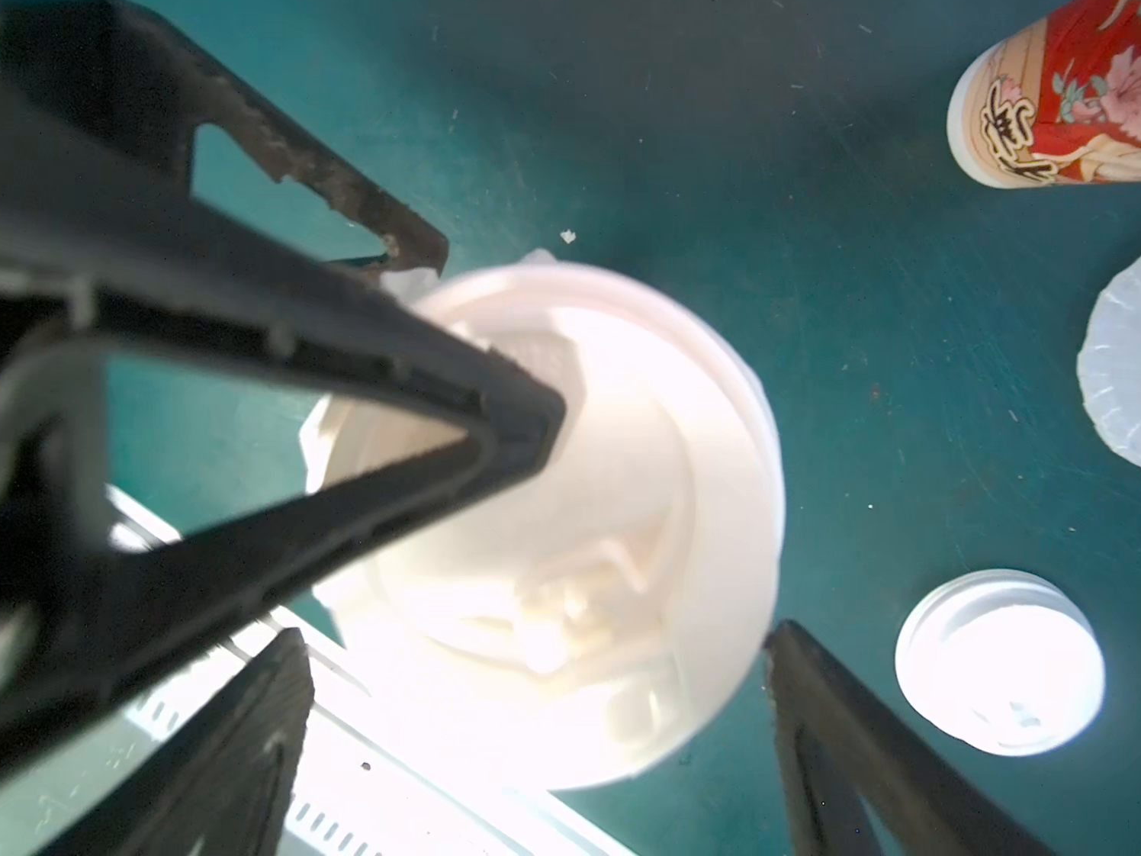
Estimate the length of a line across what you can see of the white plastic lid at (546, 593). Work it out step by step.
True size ~ 8.6 cm
Edge pixels: (485, 772), (652, 289)
Size in the image = sqrt((652 - 485)**2 + (772 - 289)**2) = 511 px
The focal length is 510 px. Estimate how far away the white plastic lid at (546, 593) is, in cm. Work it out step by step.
Distance from the camera = focal length * true size / size in the image = 510 * 8.6 / 511 = 8.6 cm
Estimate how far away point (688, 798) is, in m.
0.307
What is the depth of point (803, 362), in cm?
25.9
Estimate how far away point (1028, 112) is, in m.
0.193
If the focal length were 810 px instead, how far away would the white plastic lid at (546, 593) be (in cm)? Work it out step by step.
Distance from the camera = focal length * true size / size in the image = 810 * 8.6 / 511 = 13.6 cm
